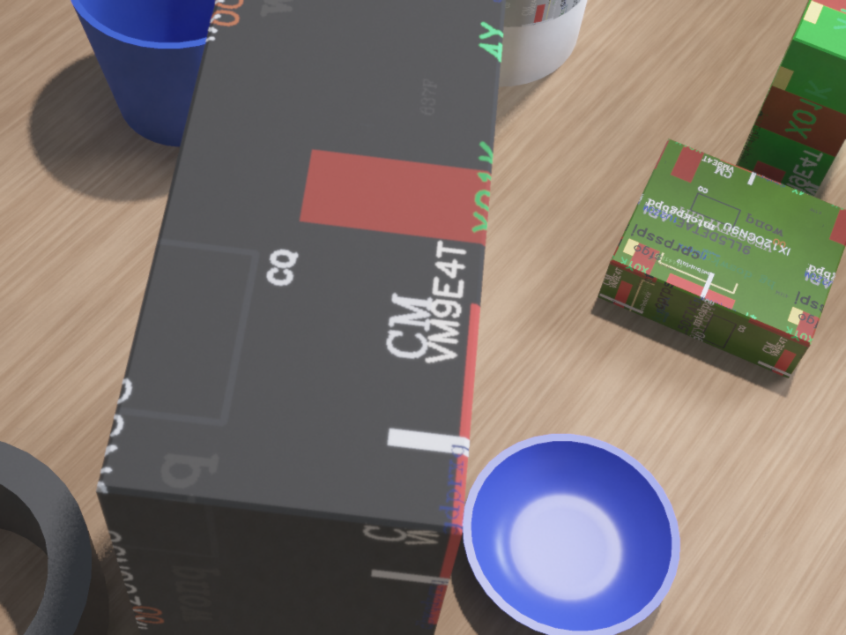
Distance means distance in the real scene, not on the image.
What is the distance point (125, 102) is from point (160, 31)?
0.05 m

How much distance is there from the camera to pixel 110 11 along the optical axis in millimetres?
580

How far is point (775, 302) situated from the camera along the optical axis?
1.769ft

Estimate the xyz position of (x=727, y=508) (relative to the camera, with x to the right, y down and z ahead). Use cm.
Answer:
(12.0, 7.5, 52.1)

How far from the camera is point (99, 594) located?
0.45 metres

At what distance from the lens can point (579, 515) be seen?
510 mm

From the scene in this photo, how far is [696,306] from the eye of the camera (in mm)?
543

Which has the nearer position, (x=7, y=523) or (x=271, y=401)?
(x=271, y=401)

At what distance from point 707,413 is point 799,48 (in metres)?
0.15

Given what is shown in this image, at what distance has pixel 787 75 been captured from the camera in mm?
547

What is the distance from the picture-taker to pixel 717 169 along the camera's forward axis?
1.882 ft

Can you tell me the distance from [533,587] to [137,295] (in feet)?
0.67

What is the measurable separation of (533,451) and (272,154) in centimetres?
30.0

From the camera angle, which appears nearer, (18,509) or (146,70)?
(18,509)

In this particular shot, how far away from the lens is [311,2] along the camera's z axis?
249 mm

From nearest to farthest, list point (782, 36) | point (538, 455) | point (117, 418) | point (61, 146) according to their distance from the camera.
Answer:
point (117, 418), point (538, 455), point (61, 146), point (782, 36)

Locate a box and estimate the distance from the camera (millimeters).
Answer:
[728, 258], 549 millimeters

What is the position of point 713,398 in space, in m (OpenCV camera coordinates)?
(0.120, 0.033, 0.547)
